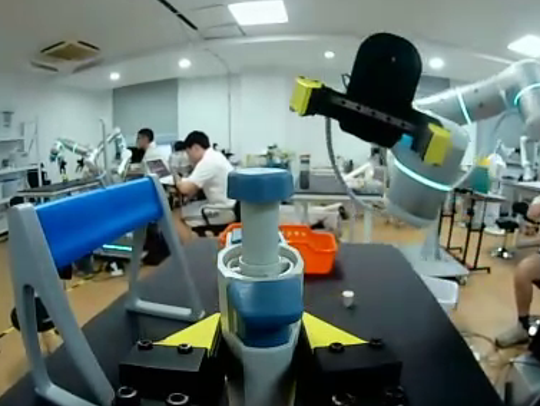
Operator: Determine whether point <78, 316> is positioned at a distance of less than 10 ft from the camera.
Robot: yes
Operator: Give the depth of point <111, 213> relative to the camera.
Robot: about 1.2 ft
Operator: Which is the closer of the two, point <116, 171> or point <58, 290>?
Robot: point <58, 290>
